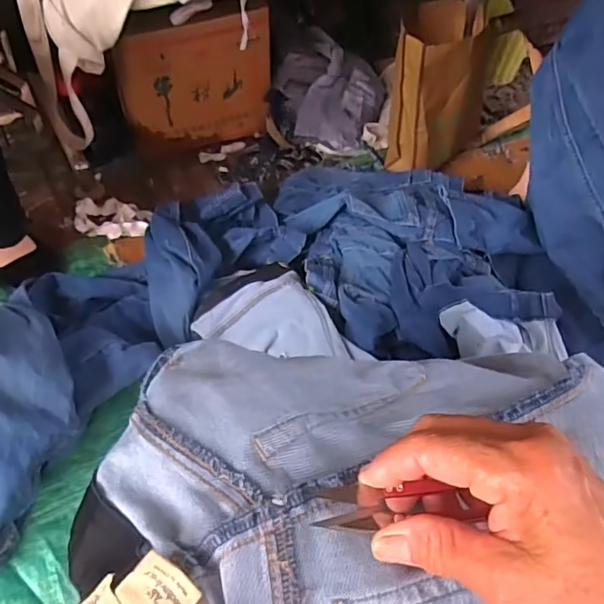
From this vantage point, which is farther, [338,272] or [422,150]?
[422,150]

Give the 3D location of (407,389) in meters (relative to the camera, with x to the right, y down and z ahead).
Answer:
(0.066, 0.055, 0.334)

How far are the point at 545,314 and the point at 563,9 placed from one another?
1.724 ft

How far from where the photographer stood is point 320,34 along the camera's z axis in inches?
51.33

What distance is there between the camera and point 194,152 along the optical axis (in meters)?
1.180

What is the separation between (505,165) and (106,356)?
3.260 feet

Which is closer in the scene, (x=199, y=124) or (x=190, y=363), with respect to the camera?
(x=190, y=363)

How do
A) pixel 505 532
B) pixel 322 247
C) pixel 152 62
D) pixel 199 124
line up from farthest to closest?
1. pixel 199 124
2. pixel 152 62
3. pixel 322 247
4. pixel 505 532

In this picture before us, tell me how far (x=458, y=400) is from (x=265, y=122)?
1.011 meters

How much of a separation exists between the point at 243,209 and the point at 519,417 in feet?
2.503

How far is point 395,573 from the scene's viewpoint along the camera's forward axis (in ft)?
0.734

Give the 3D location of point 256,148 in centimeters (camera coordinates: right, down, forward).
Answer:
(-10.2, -34.1, 118.9)

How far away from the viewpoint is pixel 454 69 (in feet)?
3.336

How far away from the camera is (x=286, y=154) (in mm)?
1172

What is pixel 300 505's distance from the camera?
24.3cm

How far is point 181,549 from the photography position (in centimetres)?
23.9

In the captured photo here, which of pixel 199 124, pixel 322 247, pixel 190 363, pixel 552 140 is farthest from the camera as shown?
pixel 199 124

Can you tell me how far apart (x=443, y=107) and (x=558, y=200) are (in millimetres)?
364

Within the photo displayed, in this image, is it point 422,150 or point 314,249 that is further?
point 422,150

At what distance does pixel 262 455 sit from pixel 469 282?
61.9 centimetres

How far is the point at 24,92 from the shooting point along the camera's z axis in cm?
123.1

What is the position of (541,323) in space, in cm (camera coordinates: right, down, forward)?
(34.0, 3.0, 75.9)

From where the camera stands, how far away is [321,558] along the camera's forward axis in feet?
0.752
